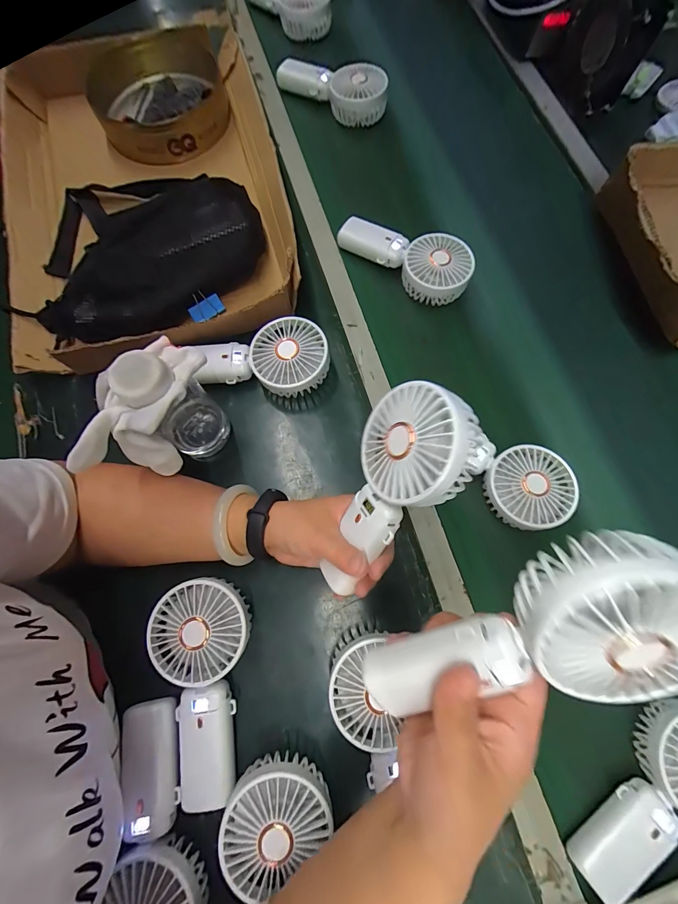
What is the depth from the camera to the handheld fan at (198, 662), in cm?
31.8
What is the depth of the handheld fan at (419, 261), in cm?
47.3
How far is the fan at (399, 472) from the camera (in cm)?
28.1
